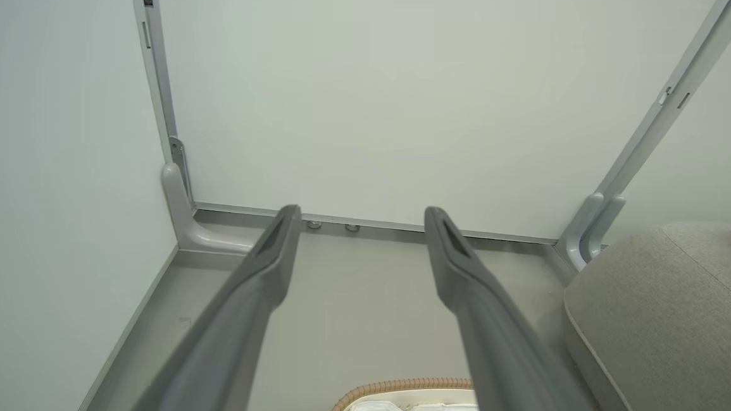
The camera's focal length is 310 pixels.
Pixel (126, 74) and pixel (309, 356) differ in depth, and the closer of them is pixel (126, 74).
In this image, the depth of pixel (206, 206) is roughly 697 mm.
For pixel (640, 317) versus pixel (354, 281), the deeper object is pixel (354, 281).
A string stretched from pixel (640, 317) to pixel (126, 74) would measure 790 mm.
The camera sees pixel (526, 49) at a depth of 544 mm.
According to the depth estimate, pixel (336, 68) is 539 mm from the camera.
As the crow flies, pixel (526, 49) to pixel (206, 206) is 732 mm.
